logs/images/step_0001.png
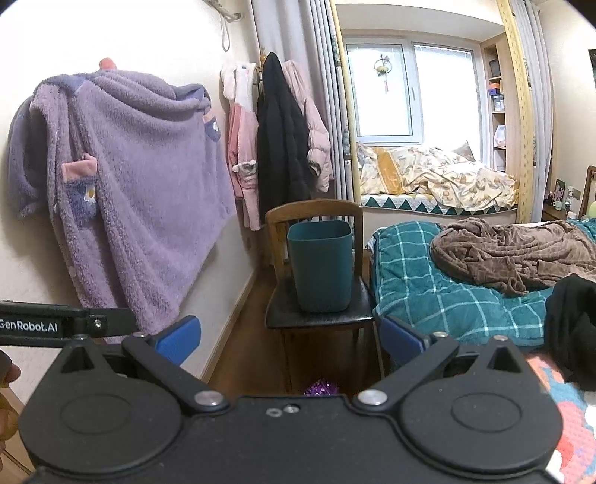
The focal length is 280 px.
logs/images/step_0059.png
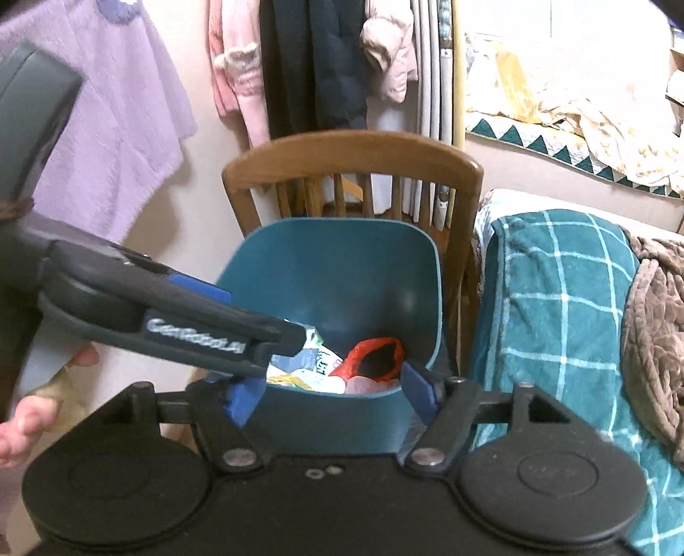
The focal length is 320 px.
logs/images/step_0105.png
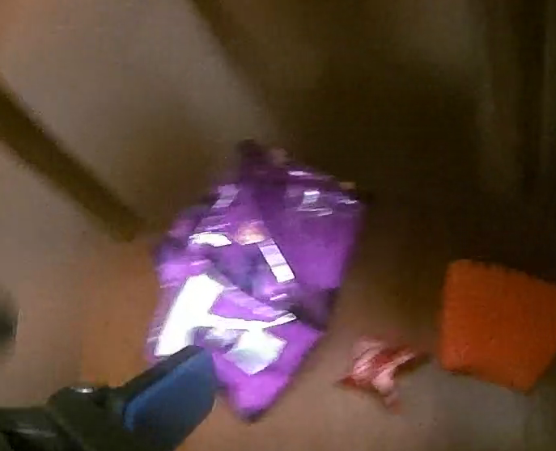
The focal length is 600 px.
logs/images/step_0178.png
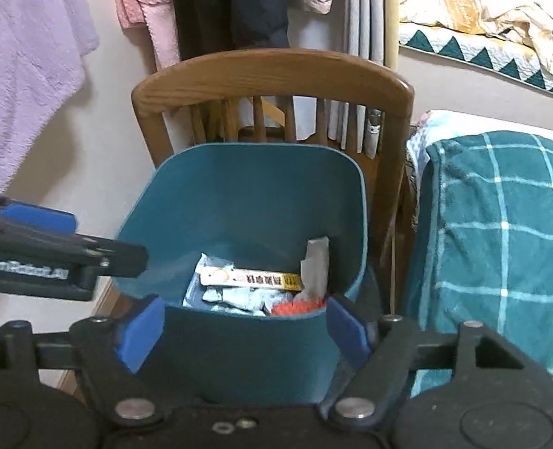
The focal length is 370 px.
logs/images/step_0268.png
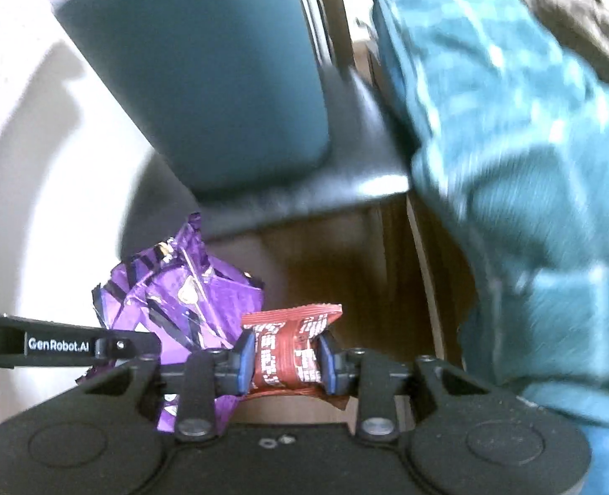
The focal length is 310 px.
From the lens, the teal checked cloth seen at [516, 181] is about 19 centimetres away.
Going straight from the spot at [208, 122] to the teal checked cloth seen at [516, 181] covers 27 centimetres.
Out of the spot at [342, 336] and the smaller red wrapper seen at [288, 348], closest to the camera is the smaller red wrapper seen at [288, 348].
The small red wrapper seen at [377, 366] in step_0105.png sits 46 centimetres from the camera.
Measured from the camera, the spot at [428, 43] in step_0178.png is 124 centimetres away.
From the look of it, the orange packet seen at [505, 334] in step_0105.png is 42 centimetres from the camera.
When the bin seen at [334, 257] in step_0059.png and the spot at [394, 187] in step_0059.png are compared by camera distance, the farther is the spot at [394, 187] in step_0059.png.
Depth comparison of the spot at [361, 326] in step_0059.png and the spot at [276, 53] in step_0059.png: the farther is the spot at [276, 53] in step_0059.png.
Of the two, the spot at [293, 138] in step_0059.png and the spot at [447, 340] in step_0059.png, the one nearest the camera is the spot at [293, 138] in step_0059.png.
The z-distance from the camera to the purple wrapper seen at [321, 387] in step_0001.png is 115 centimetres.
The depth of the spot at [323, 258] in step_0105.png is 48 centimetres.
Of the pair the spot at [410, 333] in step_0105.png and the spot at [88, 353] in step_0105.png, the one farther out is the spot at [88, 353] in step_0105.png.
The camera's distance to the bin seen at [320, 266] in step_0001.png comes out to 91 centimetres.
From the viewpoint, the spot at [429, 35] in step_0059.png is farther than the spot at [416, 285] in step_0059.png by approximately 45 centimetres.
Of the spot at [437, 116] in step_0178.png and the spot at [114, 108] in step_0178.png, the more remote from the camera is the spot at [114, 108] in step_0178.png.
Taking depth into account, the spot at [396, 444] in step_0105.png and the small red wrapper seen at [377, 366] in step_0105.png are 6 centimetres apart.
